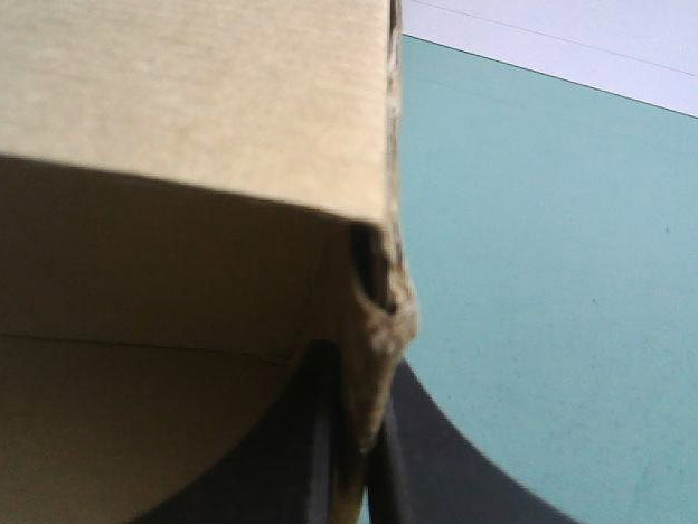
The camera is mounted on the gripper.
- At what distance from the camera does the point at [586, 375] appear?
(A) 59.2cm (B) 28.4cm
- (B)
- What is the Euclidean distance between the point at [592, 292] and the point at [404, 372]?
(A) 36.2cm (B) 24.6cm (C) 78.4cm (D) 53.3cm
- (B)
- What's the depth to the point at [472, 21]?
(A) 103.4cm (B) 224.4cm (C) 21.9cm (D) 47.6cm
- (D)
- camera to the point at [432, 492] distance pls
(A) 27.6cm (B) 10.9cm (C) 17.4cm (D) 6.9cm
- (D)
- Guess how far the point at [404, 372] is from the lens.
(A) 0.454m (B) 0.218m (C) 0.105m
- (C)
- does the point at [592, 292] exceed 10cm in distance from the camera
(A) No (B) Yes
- (B)
